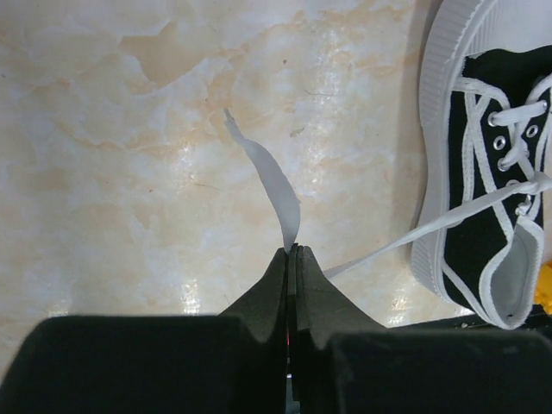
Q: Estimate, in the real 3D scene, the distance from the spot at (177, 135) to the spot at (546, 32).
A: approximately 23 cm
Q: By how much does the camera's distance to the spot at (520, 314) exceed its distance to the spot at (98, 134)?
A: approximately 4 cm
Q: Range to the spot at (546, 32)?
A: approximately 21 cm
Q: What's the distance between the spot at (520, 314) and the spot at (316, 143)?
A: approximately 19 cm
